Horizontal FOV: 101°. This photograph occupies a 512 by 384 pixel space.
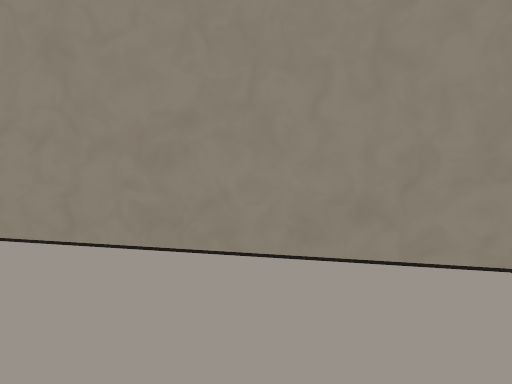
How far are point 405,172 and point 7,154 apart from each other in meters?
4.071

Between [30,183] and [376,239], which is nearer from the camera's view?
[376,239]

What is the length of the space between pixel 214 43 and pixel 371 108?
1.583 metres

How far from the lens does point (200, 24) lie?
198.8cm

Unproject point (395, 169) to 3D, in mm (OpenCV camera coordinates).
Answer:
(1307, -211, 1988)

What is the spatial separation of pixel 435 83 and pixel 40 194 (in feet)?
13.335

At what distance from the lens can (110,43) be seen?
206.9cm

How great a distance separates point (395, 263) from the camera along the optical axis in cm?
210.6

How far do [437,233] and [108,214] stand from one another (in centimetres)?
330.3

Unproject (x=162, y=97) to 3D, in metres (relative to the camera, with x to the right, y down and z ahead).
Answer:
(-0.918, -0.928, 2.084)

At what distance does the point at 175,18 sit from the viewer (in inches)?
78.73

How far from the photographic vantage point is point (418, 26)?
6.084 feet

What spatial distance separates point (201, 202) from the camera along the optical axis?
7.091ft

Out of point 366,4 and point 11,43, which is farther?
point 11,43

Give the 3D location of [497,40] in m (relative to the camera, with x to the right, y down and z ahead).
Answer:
(2.072, -1.300, 1.820)

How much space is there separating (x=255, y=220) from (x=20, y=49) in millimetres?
2934

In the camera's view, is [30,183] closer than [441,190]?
No

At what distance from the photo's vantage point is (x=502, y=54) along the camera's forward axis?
1.828 metres

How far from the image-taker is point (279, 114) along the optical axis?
2.017 metres

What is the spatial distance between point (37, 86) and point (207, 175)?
1970mm

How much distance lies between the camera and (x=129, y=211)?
2230 millimetres
